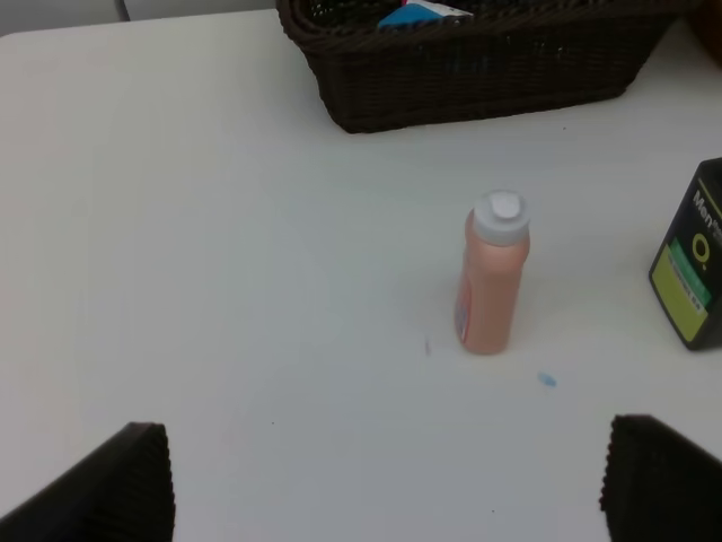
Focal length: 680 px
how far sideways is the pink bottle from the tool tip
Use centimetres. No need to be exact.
right 6
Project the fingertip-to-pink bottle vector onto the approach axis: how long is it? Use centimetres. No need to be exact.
23
